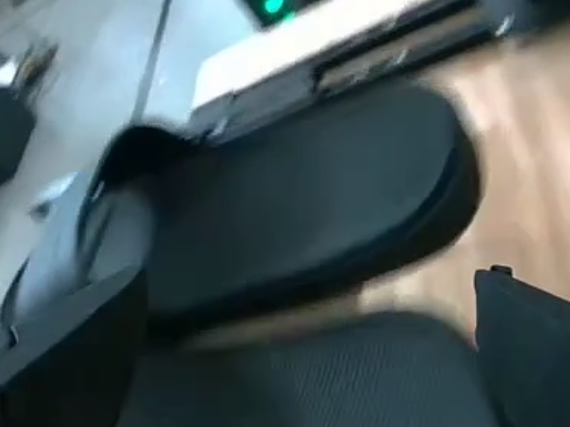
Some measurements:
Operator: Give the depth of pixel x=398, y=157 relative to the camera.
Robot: ~6.9 in
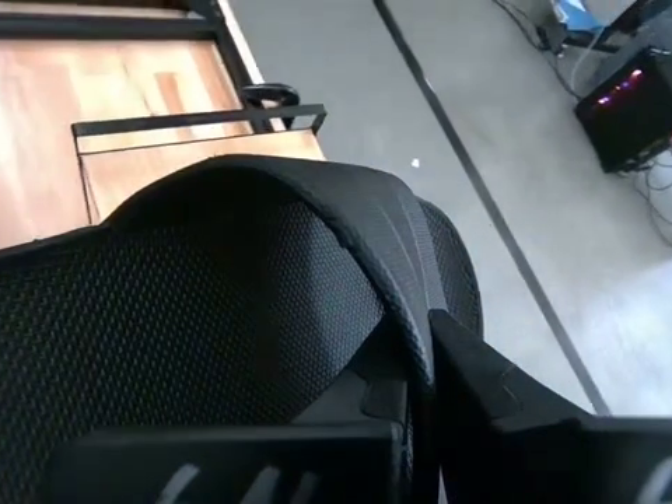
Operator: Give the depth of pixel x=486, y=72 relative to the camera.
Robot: ~98.3 in
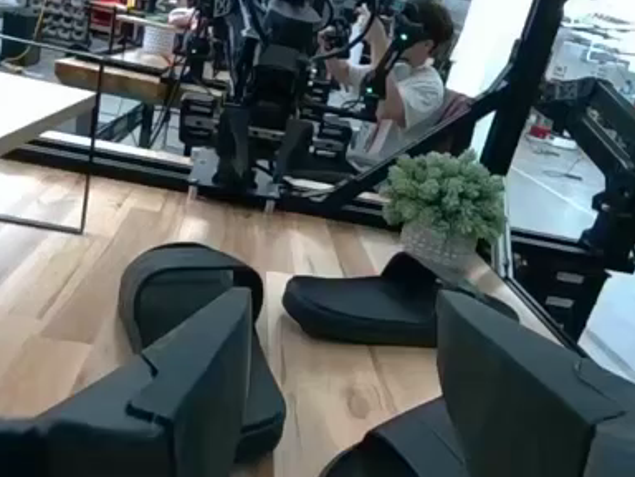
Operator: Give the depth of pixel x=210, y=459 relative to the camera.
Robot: ~3.1 in
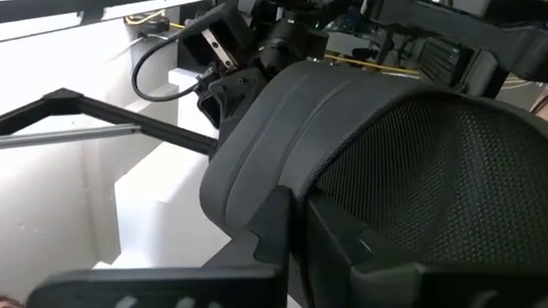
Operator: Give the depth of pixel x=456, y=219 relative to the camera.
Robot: ~4.2 in
